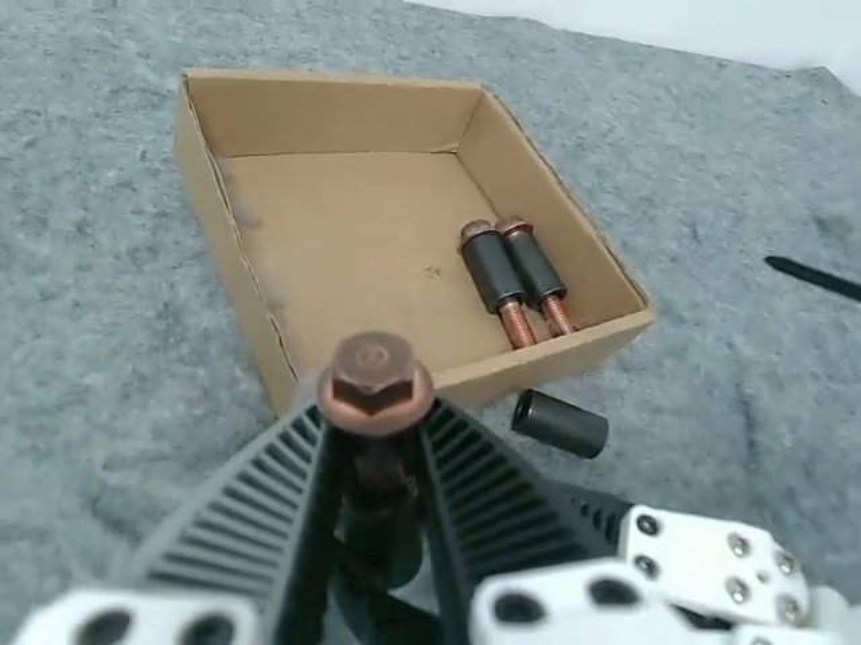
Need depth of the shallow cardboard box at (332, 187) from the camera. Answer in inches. about 11.1 in
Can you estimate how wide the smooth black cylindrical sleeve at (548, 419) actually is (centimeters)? about 1.7 cm
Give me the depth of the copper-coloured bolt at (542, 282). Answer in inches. about 10.5 in
